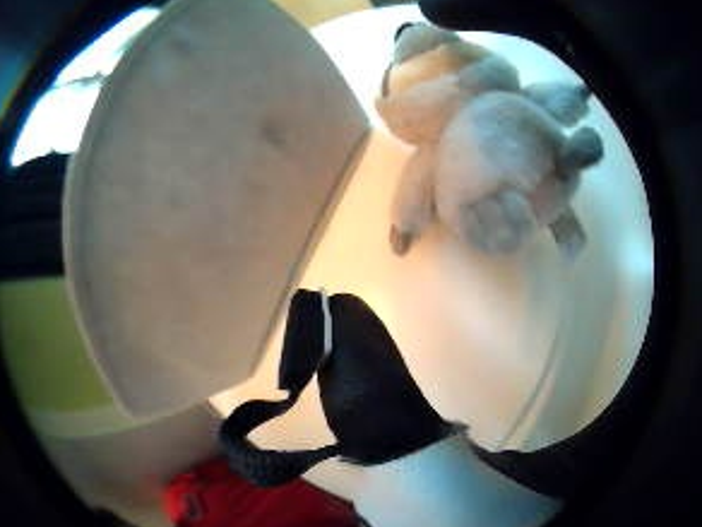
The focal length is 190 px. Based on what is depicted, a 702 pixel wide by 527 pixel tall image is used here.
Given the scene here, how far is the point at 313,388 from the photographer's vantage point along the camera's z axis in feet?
0.638

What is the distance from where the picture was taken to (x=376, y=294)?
171 millimetres

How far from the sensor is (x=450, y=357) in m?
0.149

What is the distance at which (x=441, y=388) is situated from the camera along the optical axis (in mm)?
151

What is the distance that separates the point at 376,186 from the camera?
165 mm

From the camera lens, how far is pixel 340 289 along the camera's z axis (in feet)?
0.599

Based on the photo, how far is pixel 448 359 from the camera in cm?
15.0
